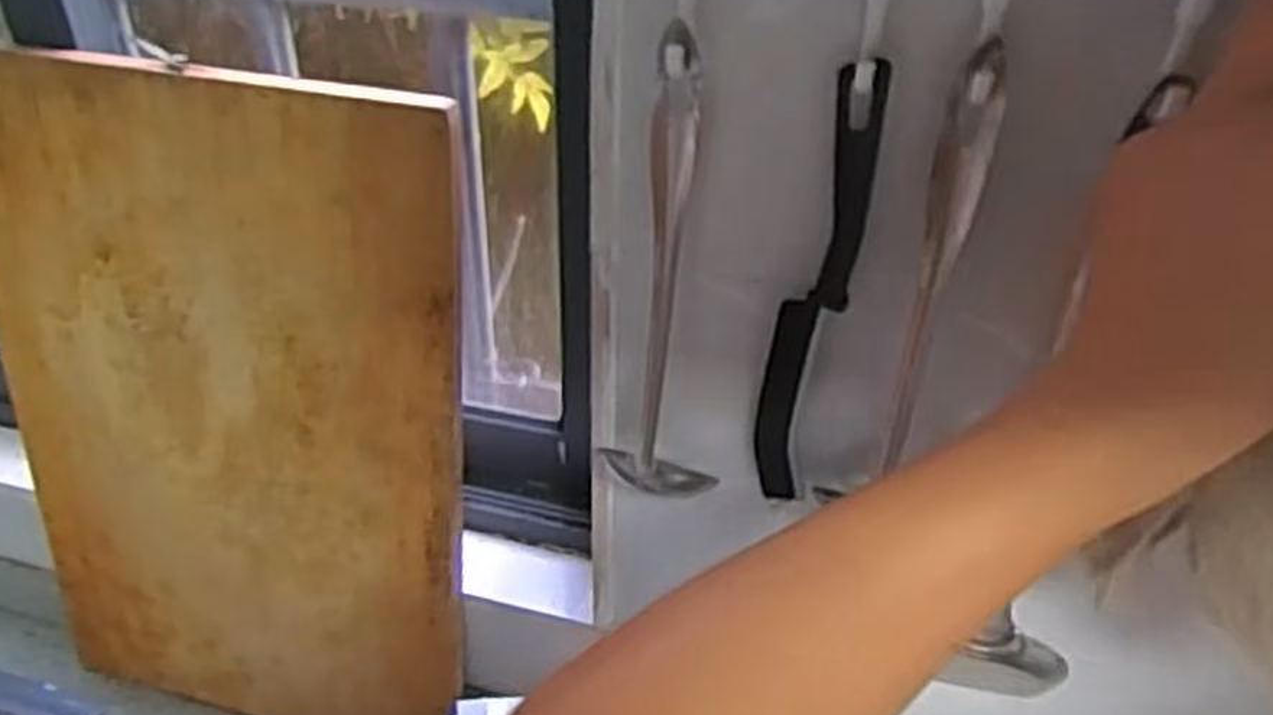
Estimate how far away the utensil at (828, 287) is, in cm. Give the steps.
Edge pixels: (876, 57), (765, 496)
Real size ~ 19.4 cm
Apparent size = sqrt((876 - 765)**2 + (496 - 57)**2) = 453 px
Focal length ~ 1100 px
Depth = focal length * real size / apparent size = 1100 * 19.4 / 453 = 47.1 cm
